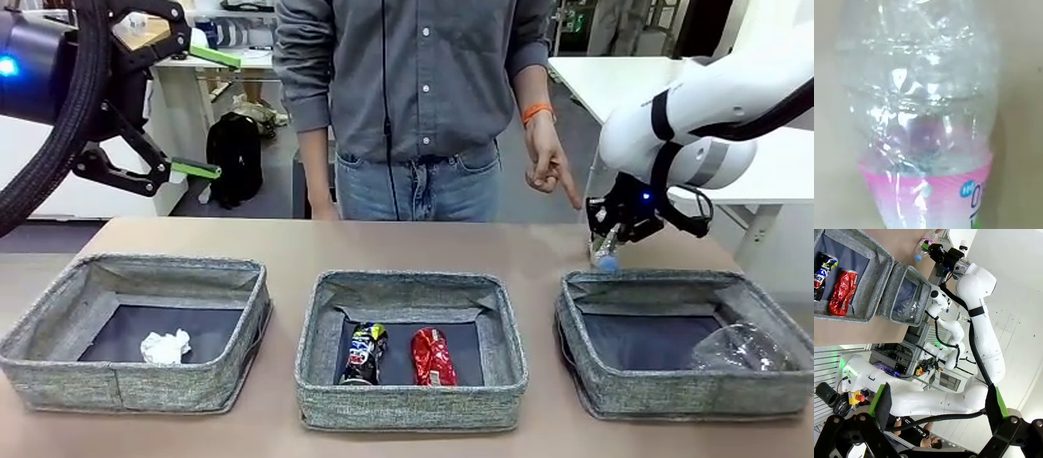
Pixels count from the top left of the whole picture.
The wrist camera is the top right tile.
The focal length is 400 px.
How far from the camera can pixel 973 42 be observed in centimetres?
11.0

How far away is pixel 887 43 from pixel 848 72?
15 millimetres

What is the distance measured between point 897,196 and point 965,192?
18 mm

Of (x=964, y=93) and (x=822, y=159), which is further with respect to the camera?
(x=822, y=159)

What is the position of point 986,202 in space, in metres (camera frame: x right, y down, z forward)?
(0.025, 0.037, 0.169)

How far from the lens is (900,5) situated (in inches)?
4.26

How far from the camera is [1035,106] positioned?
157 mm

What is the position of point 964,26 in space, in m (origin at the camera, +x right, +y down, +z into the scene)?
(0.010, -0.024, 0.109)

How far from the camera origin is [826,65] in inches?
6.61

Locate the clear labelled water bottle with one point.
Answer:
(923, 174)

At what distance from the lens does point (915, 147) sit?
106 millimetres

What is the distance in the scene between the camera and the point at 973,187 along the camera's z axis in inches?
4.30

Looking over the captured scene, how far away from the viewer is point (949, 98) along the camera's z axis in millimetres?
107

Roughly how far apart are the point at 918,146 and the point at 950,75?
0.02 metres

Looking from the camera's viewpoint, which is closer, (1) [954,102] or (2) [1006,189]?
(1) [954,102]

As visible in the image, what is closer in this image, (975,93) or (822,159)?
(975,93)

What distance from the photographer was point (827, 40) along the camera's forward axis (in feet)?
0.54
